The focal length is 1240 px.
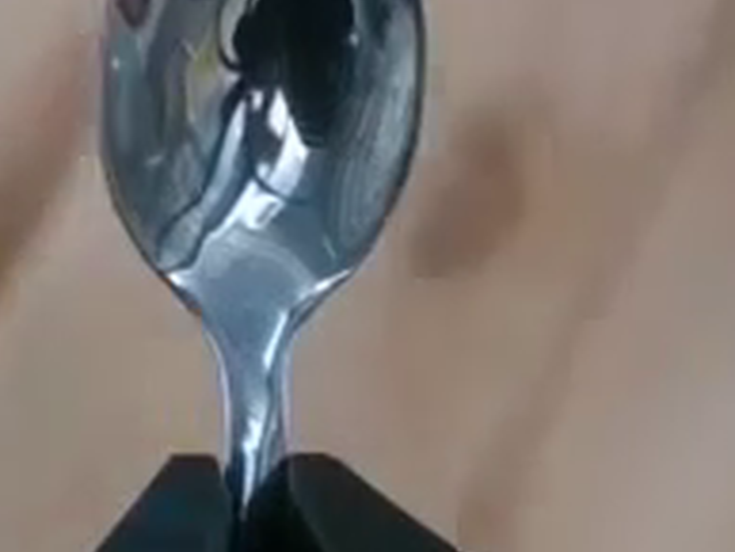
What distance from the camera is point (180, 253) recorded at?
102mm

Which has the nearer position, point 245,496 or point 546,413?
point 245,496

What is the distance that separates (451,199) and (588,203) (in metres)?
0.03

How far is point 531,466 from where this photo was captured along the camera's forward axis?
0.730ft

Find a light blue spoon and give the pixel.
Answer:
(264, 66)

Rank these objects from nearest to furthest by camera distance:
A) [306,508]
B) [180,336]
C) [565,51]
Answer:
[306,508], [180,336], [565,51]

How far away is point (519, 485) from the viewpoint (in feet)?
0.73

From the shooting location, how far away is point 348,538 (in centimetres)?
8.8

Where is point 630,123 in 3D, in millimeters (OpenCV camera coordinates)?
(46, -27, 235)

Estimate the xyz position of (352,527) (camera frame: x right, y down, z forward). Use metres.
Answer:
(-0.001, 0.018, 0.090)

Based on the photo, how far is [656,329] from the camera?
23.2cm

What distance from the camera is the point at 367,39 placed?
0.343 ft

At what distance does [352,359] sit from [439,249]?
0.03 meters

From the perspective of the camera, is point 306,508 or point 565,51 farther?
point 565,51

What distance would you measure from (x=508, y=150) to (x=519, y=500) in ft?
0.20

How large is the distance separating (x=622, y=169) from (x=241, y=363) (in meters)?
0.14

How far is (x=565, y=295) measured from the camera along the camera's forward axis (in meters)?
0.23

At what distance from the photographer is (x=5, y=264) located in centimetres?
19.9
